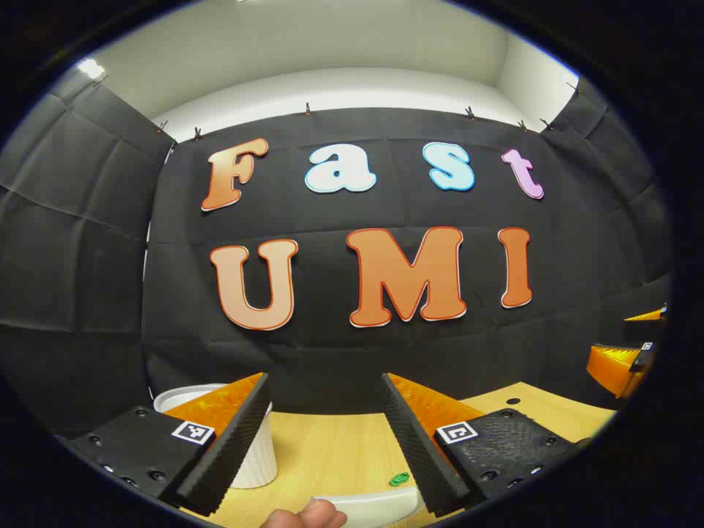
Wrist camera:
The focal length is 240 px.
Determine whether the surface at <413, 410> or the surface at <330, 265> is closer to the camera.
surface at <413, 410>
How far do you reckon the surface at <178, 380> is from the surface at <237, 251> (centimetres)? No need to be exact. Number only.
55
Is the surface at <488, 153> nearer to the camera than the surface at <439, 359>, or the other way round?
surface at <439, 359>
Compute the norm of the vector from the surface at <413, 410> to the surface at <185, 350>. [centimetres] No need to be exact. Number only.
74
